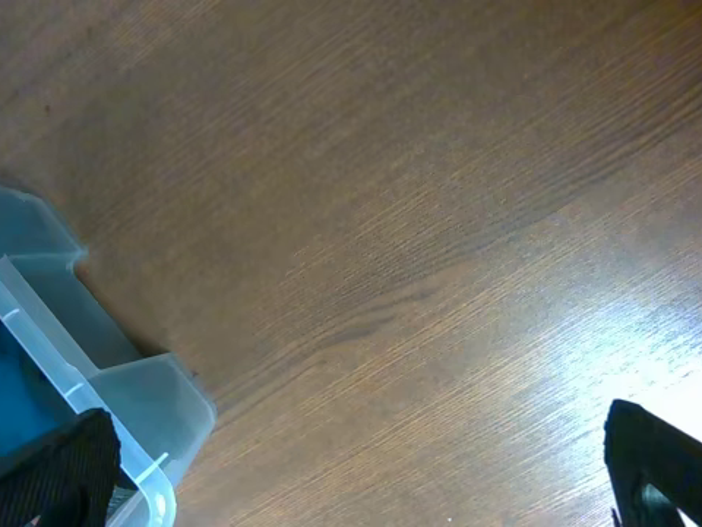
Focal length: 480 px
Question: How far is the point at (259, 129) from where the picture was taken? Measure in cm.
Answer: Its depth is about 36.3 cm.

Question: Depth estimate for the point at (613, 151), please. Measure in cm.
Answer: Somewhere near 34.7 cm.

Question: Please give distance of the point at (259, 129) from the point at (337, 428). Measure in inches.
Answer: Approximately 9.3 in.

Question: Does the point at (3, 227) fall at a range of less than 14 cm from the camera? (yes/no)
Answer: no

